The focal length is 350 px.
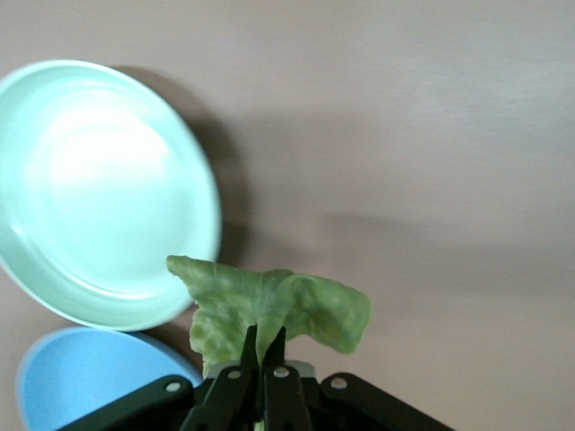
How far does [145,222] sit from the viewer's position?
25.9 centimetres

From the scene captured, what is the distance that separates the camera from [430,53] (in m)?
0.20

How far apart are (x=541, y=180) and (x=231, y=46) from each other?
210 millimetres

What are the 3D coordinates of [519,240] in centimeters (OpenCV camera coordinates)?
(14.8, 1.5, 22.1)

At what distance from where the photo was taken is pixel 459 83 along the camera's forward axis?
20.4cm

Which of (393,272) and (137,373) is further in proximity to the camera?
(137,373)

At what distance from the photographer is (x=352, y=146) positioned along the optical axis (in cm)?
22.5

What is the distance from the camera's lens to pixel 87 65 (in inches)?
8.47

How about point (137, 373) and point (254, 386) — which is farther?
point (137, 373)

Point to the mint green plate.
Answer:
(99, 189)

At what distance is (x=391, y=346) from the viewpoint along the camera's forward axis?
0.26 metres

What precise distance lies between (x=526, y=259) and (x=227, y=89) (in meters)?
0.23

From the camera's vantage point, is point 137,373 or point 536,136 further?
point 137,373

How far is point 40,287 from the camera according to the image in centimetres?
28.4

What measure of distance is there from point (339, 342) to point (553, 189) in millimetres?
164

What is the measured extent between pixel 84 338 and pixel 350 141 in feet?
0.91

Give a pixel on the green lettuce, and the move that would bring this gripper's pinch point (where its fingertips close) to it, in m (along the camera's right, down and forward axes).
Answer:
[269,306], offset (0.002, -0.021, -0.014)

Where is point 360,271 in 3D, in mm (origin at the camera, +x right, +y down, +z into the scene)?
(51, 39, 247)

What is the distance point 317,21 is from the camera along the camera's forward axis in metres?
0.21
